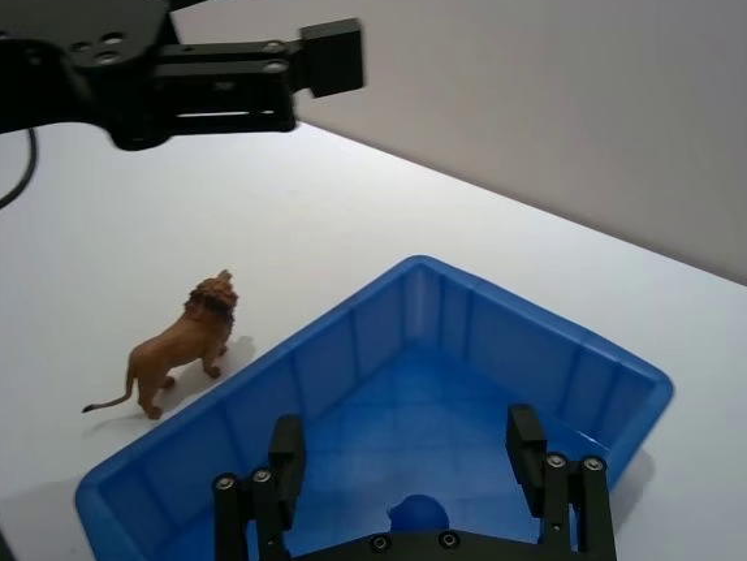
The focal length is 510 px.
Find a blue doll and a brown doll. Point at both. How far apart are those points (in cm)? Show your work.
Blue doll: at (419, 513), depth ≈ 28.3 cm
Brown doll: at (178, 353), depth ≈ 32.7 cm
Gap in the image plane ≈ 17.3 cm
Depth gap = 32.7 - 28.3 = 4.4 cm
Straight-line distance = √(gap in the image plane² + depth gap²) = √(17.3² + 4.4²) = 17.9 cm
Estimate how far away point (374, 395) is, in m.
0.340
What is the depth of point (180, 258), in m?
0.473
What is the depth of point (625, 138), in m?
0.445
